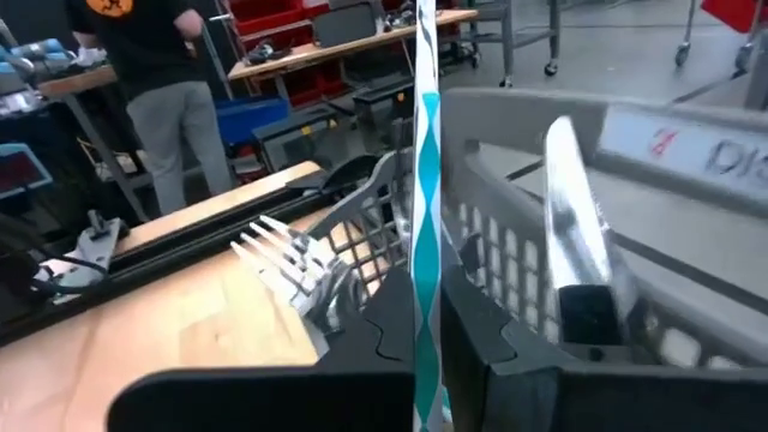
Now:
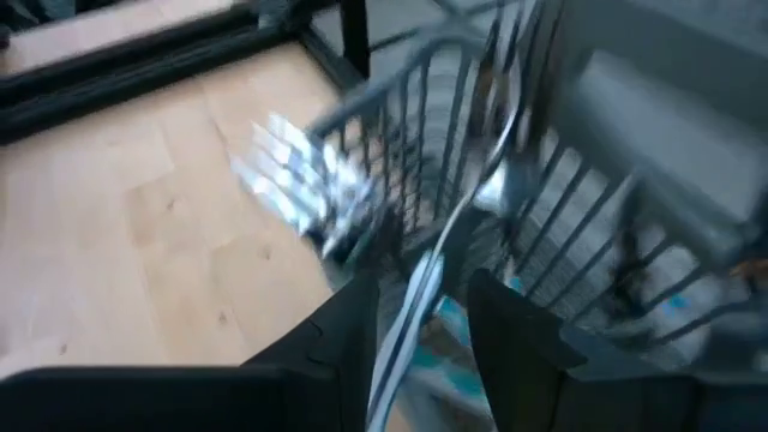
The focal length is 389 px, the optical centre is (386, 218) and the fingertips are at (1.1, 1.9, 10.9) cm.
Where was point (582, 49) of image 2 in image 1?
[466, 140]
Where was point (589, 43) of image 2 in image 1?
[469, 136]
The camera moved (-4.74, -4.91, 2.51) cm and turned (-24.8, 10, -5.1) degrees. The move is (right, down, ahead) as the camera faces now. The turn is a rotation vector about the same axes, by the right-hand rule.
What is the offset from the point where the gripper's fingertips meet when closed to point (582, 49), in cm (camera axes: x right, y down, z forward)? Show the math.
In image 1: (466, 140)
Lens distortion: small
Corrected for the turn = (466, 140) rotated by (24.8, -10, 5.1) degrees = (421, -55)
Shift in x = 421 − 582 = -161 px
Pixels from centre = 421 − 386 = 35 px
Depth = (focal length × move right − pixels from centre × move ahead) / shift = (389 × (-4.74) − 35 × 2.51) / (-161) = (-1843.86 − 87.85) / (-161) = -1931.71 / (-161) = 12.0 cm
Right of the camera = (x − centre x) × depth / focal length = (582 − 386) × 12.0 / 389 = 6.0 cm
Down from the camera = (y − centre y) × depth / focal length = (49 − 218) × 12.0 / 389 = -5.2 cm
From the fingertips = (right, down, depth) − fingertips = (6.0, -5.2, 12.0) − (1.1, 1.9, 10.9) = (4.9, -7.1, 1.1) cm
Would closing now pinch that exact spot? no
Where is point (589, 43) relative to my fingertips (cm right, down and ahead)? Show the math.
In image 1: (469, 136)
Lens distortion: small
Corrected for the turn = (469, 136) rotated by (24.8, -10, 5.1) degrees = (426, -60)
Shift in x = 426 − 589 = -163 px
Pixels from centre = 426 − 386 = 40 px
Depth = (focal length × move right − pixels from centre × move ahead) / shift = (389 × (-4.74) − 40 × 2.51) / (-163) = (-1843.86 − 100.4) / (-163) = -1944.26 / (-163) = 11.9 cm
Right of the camera = (x − centre x) × depth / focal length = (589 − 386) × 11.9 / 389 = 6.2 cm
Down from the camera = (y − centre y) × depth / focal length = (43 − 218) × 11.9 / 389 = -5.4 cm
From the fingertips = (right, down, depth) − fingertips = (6.2, -5.4, 11.9) − (1.1, 1.9, 10.9) = (5.1, -7.3, 1.0) cm
Would closing now pinch that exact spot? no
